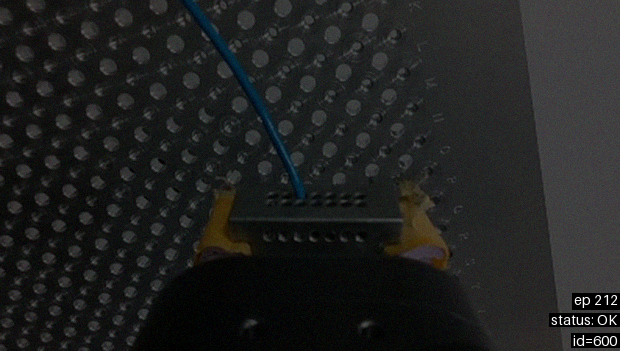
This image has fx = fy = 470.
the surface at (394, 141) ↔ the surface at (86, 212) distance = 20 cm
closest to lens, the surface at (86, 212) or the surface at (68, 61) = The surface at (68, 61)
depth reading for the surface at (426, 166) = 27 cm
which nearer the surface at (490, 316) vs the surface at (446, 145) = The surface at (446, 145)
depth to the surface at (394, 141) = 27 cm
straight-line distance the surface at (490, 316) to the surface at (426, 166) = 12 cm
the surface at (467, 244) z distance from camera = 29 cm
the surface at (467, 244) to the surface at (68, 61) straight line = 26 cm
